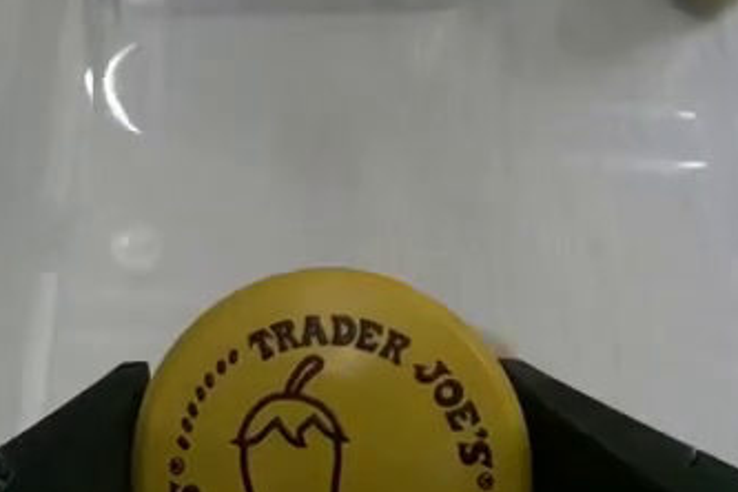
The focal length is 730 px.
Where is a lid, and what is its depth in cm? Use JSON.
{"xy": [331, 462], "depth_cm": 8.6}
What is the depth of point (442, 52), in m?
0.441
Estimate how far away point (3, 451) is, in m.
0.076
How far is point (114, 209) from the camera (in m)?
0.373
